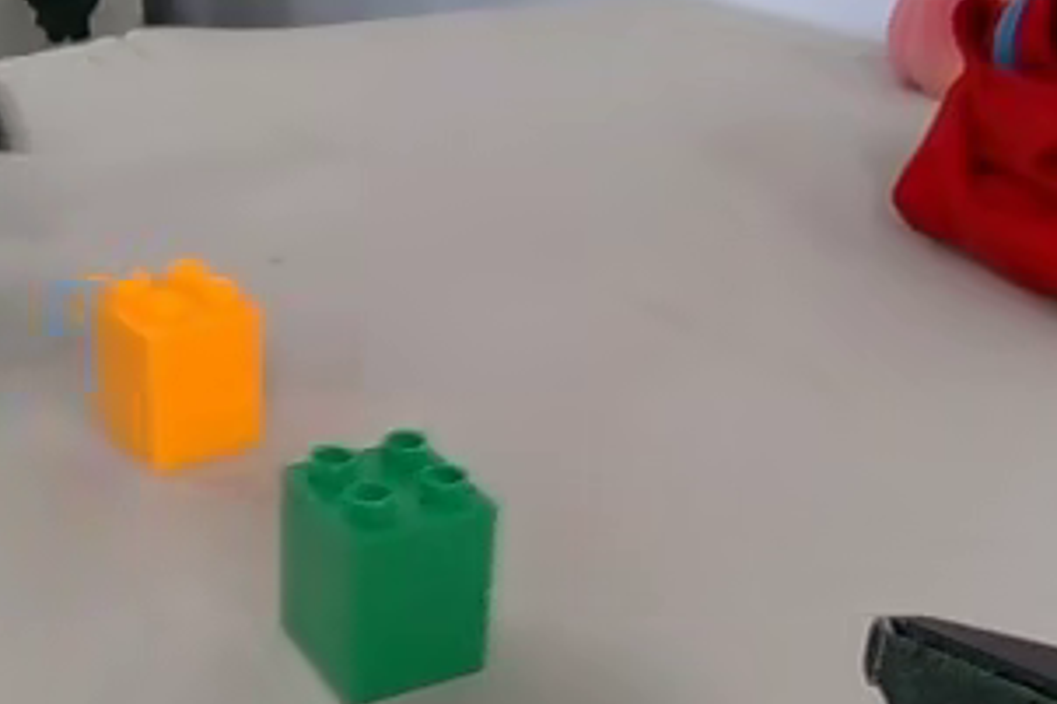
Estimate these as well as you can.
compared to the yellow block at (180, 334), the green cube at (383, 527) is more to the right in this shot.
Vertical direction in the photo, the green cube at (383, 527) to the yellow block at (180, 334): up.
